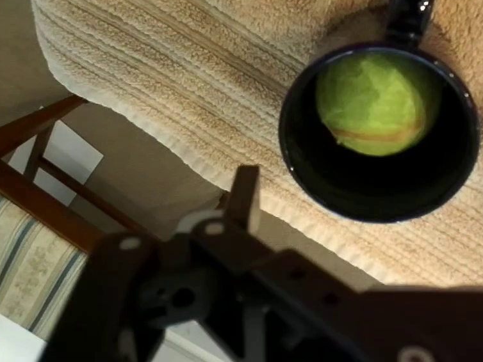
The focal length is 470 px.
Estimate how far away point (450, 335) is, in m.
0.084
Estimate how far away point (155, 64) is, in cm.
30.6
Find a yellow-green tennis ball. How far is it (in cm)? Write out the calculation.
Pixel: (372, 106)
Edges: (315, 104), (439, 104)
Size in pixels = 439 - 315 = 124 px
Actual size ~ 5.5 cm
Depth = focal length * actual size / size in pixels = 470 * 5.5 / 124 = 20.8 cm
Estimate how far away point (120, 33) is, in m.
0.301
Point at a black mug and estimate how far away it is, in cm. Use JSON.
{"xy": [387, 193], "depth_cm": 21.6}
